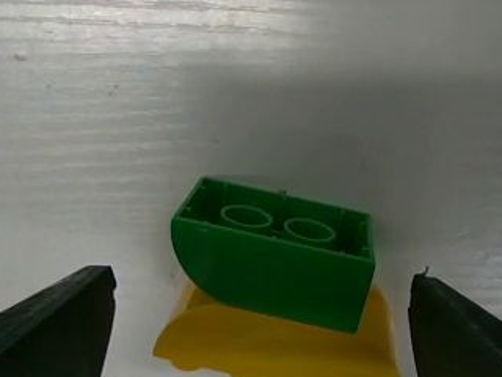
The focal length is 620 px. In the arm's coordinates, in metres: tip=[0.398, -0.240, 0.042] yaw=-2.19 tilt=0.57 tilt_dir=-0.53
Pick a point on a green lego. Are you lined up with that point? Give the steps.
Green lego: pixel (270, 252)
Spot straight below the gripper: (257, 286)
Error right in the picture ≈ 0.004 m
Error up in the picture ≈ 0.012 m
Picture right, in the arm's axes = (cos(yaw), sin(yaw)) = (cos(-2.19), sin(-2.19)) = (-0.580, -0.814)
Picture up, in the arm's axes = (-sin(yaw), cos(yaw)) = (0.814, -0.580)
Move = error right × picture right + error up × picture up = 0.004 × (-0.580, -0.814) + 0.012 × (0.814, -0.580) = (0.007, -0.010) m
Target = tip + move = (0.398, -0.240) + (0.007, -0.010) = (0.405, -0.250) m
Distance to move = √(0.007² + (-0.010)²) = 0.012 m
Lined up (within 0.02 m)? 0.012 < 0.02, so yes
